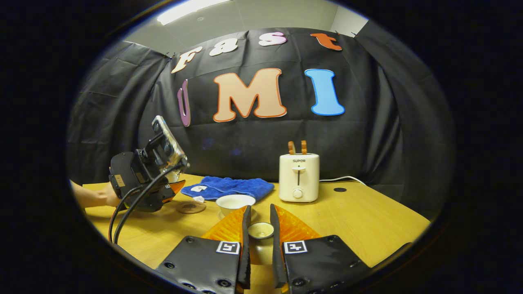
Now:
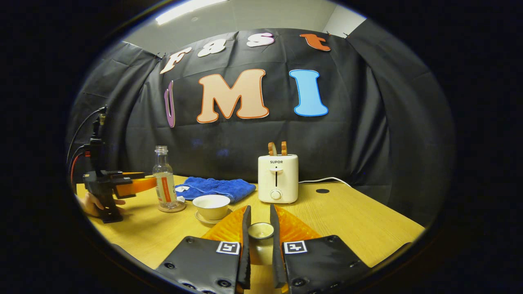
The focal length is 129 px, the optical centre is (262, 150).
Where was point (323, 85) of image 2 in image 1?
[339, 84]
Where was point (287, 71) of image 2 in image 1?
[302, 70]
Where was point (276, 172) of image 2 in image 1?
[298, 171]
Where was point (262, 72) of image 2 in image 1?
[278, 71]
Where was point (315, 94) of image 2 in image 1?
[331, 93]
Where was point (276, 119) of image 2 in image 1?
[294, 118]
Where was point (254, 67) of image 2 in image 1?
[270, 66]
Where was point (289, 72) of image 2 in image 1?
[305, 72]
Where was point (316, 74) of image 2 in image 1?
[331, 73]
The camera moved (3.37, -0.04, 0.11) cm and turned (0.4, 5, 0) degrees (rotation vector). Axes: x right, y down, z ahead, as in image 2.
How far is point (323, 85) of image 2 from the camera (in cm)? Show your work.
Match in image 1: (339, 84)
Lens distortion: too large to triangulate
Depth by eye: about 52.8 cm
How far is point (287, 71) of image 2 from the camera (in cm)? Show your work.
Match in image 1: (302, 70)
Lens distortion: too large to triangulate
Depth by eye: about 55.2 cm
